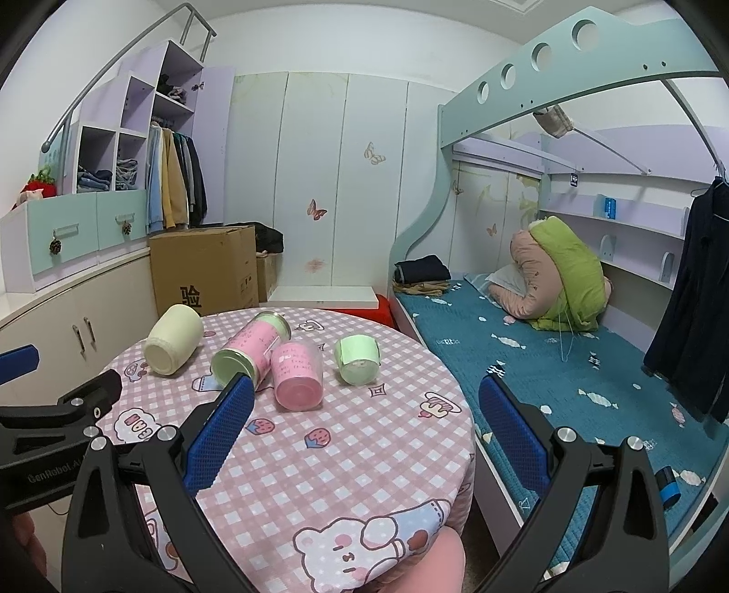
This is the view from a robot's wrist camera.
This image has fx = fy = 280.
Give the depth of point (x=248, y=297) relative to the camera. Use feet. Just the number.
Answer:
4.1
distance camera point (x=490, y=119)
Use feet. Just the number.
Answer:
3.1
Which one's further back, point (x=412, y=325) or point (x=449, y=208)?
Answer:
point (x=449, y=208)
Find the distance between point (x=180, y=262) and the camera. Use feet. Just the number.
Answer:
3.3
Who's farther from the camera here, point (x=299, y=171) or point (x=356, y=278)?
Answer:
point (x=356, y=278)
